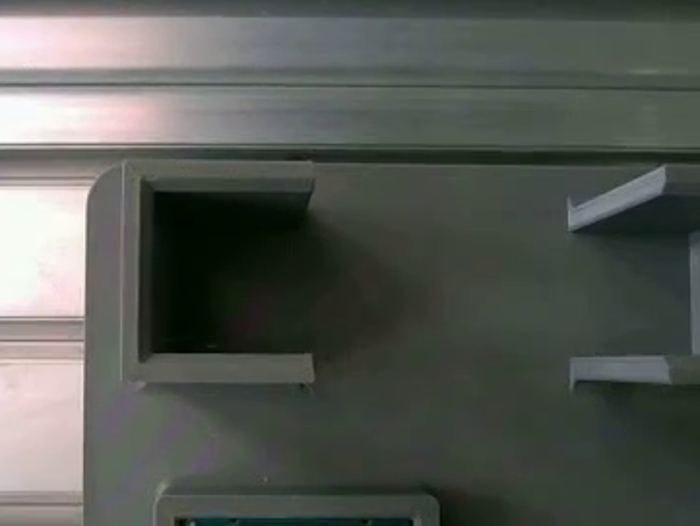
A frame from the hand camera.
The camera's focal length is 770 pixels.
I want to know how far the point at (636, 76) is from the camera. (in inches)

approximately 7.6 in

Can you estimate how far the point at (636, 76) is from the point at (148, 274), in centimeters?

approximately 12.7 cm

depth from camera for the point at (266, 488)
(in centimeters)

approximately 16.2 cm

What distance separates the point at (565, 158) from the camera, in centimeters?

approximately 19.0 cm

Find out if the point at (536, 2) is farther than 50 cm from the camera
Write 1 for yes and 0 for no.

0

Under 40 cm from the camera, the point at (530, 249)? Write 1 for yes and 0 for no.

1

